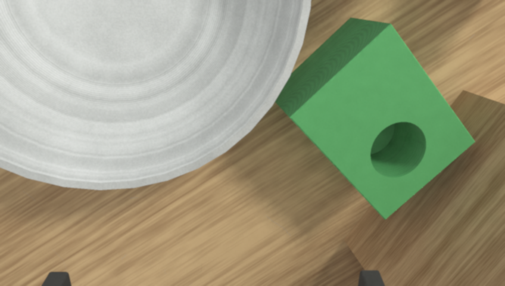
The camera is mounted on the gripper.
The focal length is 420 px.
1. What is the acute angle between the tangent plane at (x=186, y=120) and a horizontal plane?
49°
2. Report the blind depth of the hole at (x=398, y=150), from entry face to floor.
1.1 inches
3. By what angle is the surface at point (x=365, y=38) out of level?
90°
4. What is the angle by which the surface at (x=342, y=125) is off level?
0°
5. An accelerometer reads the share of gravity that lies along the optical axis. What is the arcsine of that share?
68°
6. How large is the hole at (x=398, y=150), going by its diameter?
1.0 inches
